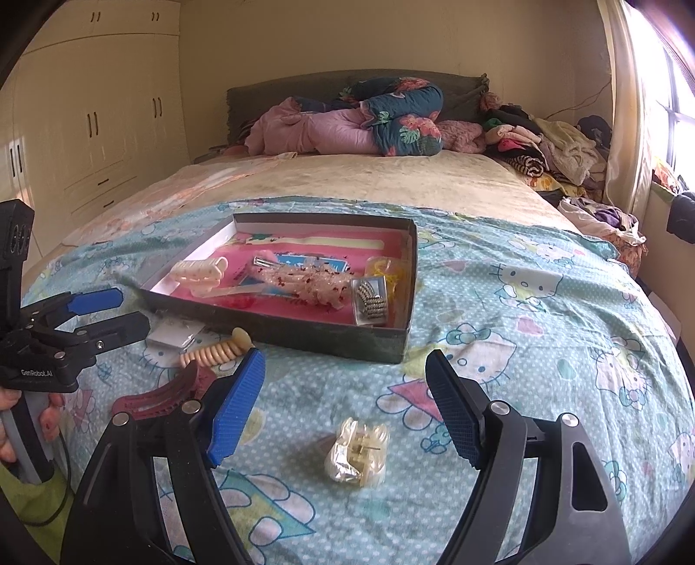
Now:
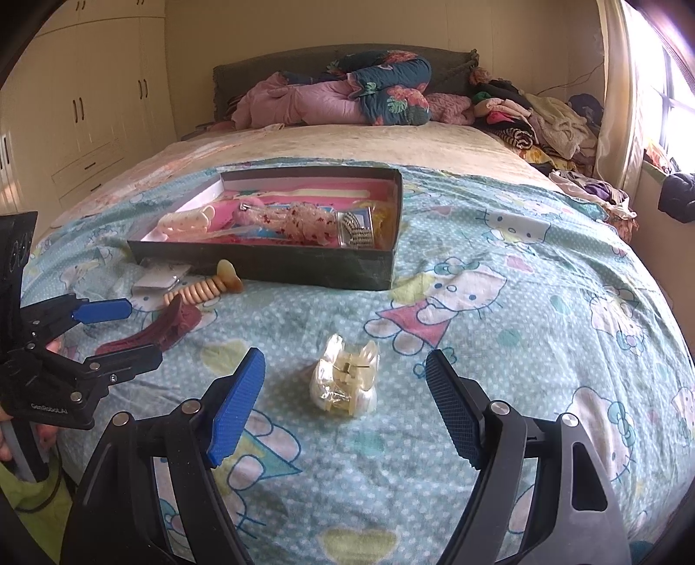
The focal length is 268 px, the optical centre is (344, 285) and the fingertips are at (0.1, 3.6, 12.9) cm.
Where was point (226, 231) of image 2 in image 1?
[240, 289]
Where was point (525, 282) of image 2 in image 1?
[534, 347]
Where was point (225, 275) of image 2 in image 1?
[240, 341]
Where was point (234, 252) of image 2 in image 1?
[248, 317]
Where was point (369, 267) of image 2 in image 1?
[383, 343]
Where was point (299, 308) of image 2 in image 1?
[314, 383]
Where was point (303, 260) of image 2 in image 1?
[318, 333]
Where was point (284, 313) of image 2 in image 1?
[300, 387]
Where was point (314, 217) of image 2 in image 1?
[329, 287]
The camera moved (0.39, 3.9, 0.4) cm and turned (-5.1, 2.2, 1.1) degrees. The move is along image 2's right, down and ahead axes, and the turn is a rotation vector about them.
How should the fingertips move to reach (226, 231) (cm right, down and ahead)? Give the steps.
Same point in image 1: (240, 289)
Lens distortion: too large to triangulate
Depth ≈ 25.5 cm
Right of the camera ≈ -12.3 cm
Down from the camera ≈ -5.5 cm
Offset = (right, down, depth) - fingertips = (-12.3, -5.5, 25.5) - (0.1, 3.6, 12.9) = (-12.4, -9.1, 12.6) cm
Between the fingers? no
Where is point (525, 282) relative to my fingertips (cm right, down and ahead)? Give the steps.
Same point in image 1: (534, 347)
Lens distortion: too large to triangulate
Depth ≈ 20.2 cm
Right of the camera ≈ 16.4 cm
Down from the camera ≈ -0.3 cm
Offset = (right, down, depth) - fingertips = (16.4, -0.3, 20.2) - (0.1, 3.6, 12.9) = (16.3, -3.9, 7.3) cm
Between the fingers? no
